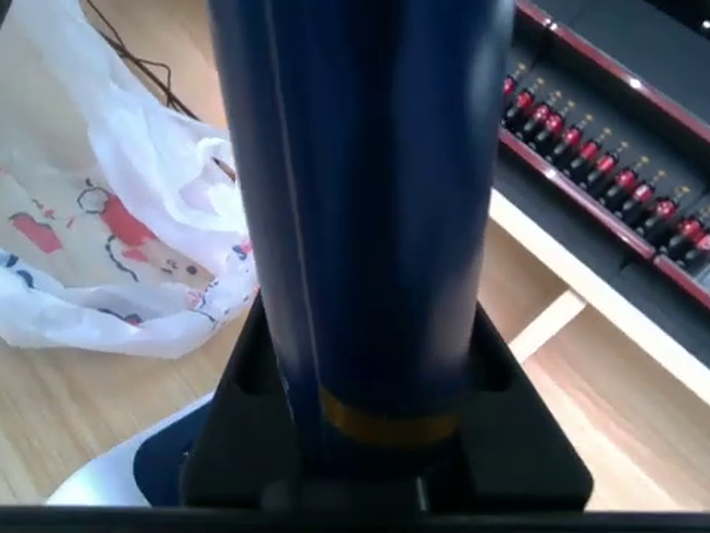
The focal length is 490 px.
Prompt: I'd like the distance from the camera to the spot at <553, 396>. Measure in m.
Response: 0.43 m

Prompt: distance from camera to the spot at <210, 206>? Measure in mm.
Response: 319 mm

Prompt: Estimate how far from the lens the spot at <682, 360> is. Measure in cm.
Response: 36 cm

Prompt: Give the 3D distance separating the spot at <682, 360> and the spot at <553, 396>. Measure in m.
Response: 0.10 m

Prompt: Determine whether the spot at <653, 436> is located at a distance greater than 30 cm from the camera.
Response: yes

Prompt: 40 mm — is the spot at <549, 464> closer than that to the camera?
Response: no

